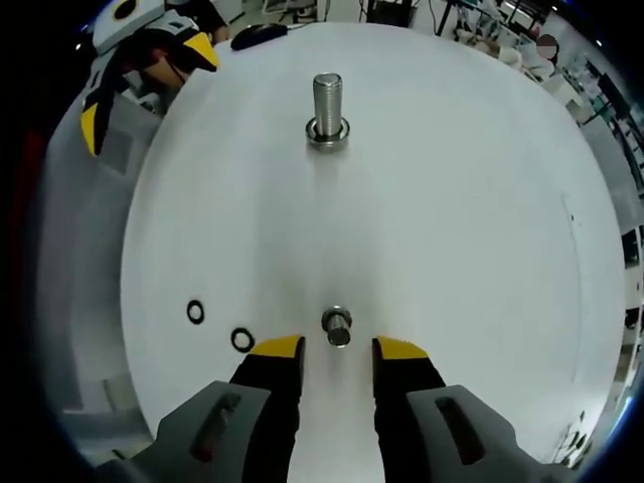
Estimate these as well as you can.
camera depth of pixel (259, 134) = 17.4cm
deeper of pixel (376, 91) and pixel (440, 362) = Pixel (376, 91)
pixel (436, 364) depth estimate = 12.5cm
